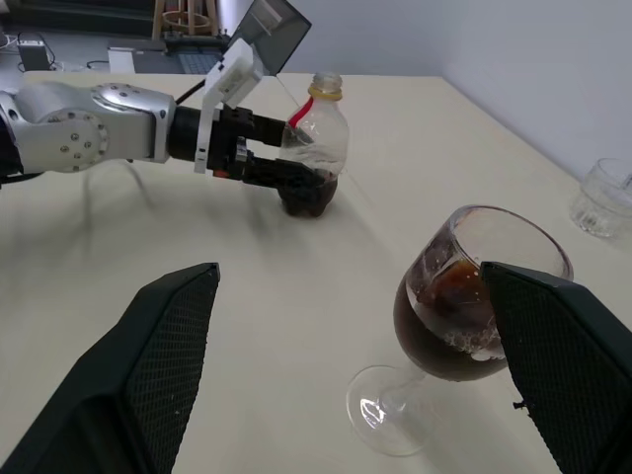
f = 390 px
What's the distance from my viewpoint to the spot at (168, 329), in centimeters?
In this image, the depth of the spot at (168, 329) is roughly 7.1 centimeters.
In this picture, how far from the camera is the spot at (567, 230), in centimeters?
The camera sees the spot at (567, 230) at a depth of 51.3 centimeters.
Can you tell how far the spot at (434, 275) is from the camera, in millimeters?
The depth of the spot at (434, 275) is 170 millimeters.
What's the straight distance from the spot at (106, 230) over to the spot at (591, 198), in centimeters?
The direct distance between the spot at (106, 230) and the spot at (591, 198) works out to 57.3 centimeters.
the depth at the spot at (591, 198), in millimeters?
Relative to the camera, the spot at (591, 198) sits at a depth of 498 millimeters.
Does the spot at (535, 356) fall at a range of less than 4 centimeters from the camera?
no
